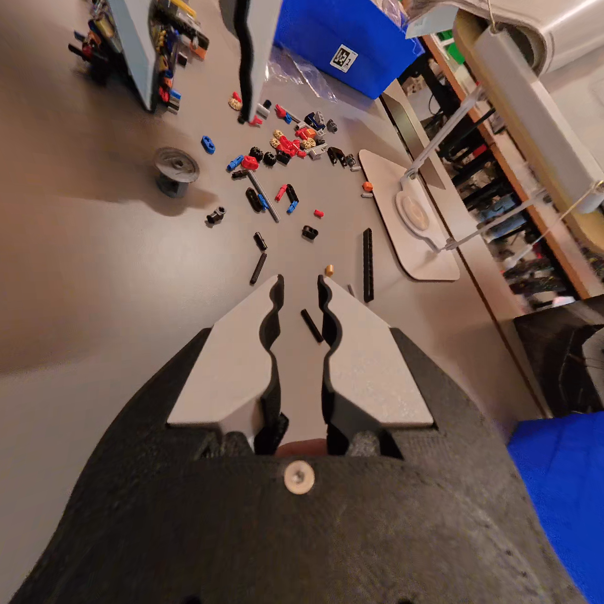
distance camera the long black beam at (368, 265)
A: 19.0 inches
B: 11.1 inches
B
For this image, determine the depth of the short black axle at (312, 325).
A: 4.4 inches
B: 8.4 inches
B
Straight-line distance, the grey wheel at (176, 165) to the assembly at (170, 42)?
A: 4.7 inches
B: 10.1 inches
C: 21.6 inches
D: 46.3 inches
A
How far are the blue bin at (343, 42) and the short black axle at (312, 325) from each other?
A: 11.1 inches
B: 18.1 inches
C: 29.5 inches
B
